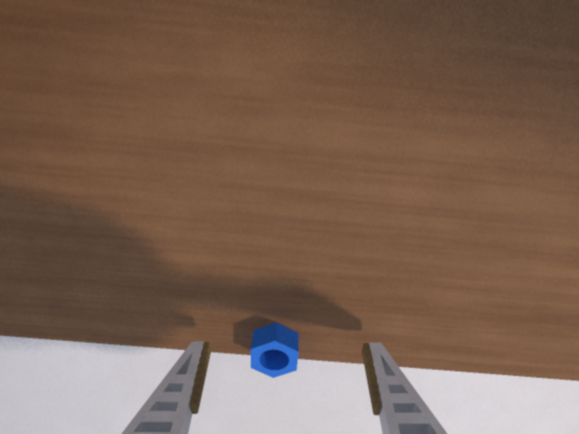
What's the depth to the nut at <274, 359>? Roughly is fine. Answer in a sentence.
I'd estimate 0.15 m.
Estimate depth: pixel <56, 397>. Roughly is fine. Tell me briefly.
Roughly 0.17 m.
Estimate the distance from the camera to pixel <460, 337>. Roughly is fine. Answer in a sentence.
It's 0.15 m away.
